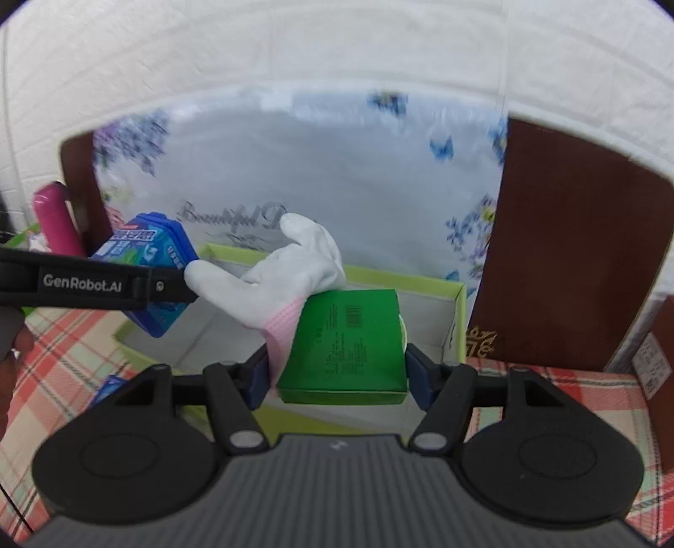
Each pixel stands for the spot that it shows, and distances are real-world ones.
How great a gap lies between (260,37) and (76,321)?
455 mm

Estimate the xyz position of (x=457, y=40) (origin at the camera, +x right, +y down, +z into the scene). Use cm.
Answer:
(9.4, -18.5, 18.3)

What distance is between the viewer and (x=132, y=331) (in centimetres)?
23.6

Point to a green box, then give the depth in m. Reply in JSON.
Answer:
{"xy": [350, 342], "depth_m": 0.133}

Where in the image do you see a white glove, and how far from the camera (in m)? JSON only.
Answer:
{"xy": [278, 278], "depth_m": 0.138}

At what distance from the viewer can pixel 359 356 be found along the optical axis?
12.7 cm

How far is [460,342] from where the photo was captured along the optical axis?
0.696 ft

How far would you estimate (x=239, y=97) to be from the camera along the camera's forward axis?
0.801ft

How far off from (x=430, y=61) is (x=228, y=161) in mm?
202

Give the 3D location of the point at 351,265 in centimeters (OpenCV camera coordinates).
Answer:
(1.3, -0.9, 29.5)

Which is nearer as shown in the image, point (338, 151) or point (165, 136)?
point (338, 151)

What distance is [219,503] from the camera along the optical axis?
0.038 meters

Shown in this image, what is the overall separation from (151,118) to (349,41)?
22.6cm

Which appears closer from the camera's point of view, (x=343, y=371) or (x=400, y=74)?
(x=343, y=371)

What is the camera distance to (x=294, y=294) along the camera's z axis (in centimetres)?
13.4

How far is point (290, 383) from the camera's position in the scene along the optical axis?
0.396 feet

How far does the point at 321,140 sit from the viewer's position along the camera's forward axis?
24.1 cm

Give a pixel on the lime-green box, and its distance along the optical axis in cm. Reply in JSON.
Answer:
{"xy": [457, 312], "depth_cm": 25.6}

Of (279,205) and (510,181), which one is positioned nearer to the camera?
(510,181)

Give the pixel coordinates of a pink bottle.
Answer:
(55, 224)

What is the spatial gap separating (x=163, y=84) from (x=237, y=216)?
18.5 centimetres

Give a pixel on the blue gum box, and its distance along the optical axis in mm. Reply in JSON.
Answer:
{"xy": [156, 246], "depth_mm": 162}
